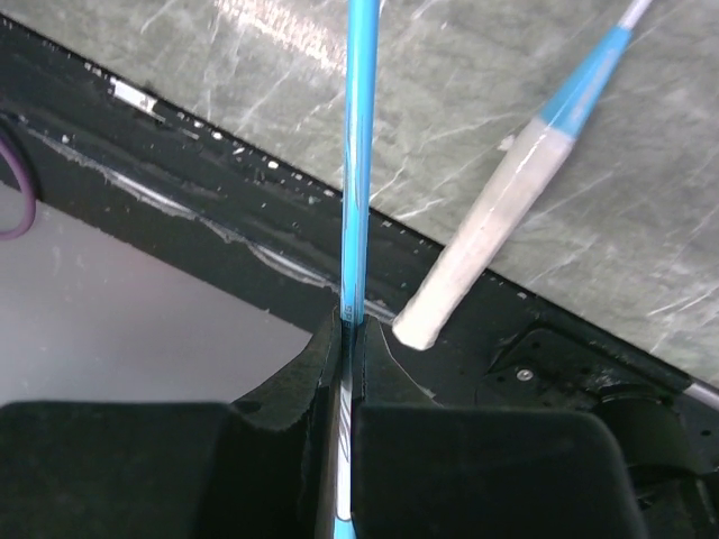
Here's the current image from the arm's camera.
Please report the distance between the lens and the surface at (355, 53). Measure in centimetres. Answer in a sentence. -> In camera coordinates, the surface at (355, 53) has a depth of 9.2 cm.
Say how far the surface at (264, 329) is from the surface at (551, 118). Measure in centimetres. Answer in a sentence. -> The segment joining the surface at (264, 329) and the surface at (551, 118) has a length of 25.1 cm.
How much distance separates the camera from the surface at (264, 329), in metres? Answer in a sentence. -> Relative to the camera, the surface at (264, 329) sits at a depth of 0.350 m.
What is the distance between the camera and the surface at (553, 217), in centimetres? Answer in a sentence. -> The range from the camera to the surface at (553, 217) is 25.8 cm.
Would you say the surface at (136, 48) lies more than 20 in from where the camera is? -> No.
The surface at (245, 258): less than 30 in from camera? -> Yes.
